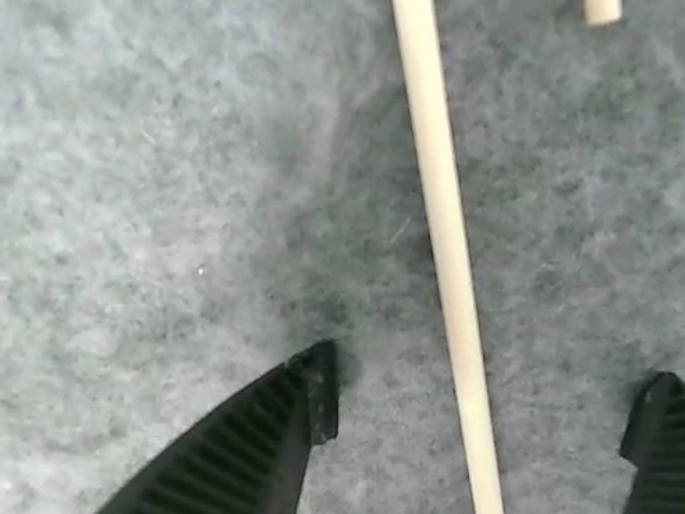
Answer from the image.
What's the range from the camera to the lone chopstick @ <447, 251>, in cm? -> approx. 10.4 cm
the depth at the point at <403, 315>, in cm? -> approx. 11.2 cm
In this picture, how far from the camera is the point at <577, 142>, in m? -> approx. 0.099 m
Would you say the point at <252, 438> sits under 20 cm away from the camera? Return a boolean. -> true
